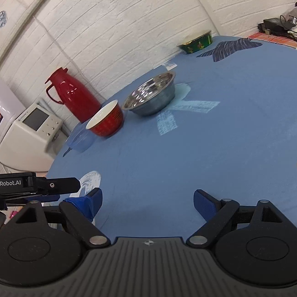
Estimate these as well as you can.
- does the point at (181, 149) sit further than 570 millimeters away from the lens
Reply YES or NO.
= NO
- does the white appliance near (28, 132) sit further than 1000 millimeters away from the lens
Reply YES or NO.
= NO
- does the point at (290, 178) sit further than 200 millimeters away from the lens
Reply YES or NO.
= NO
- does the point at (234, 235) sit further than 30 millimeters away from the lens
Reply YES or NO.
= YES
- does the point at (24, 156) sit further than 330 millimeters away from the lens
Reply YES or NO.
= YES
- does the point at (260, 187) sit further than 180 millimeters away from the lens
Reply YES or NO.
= NO
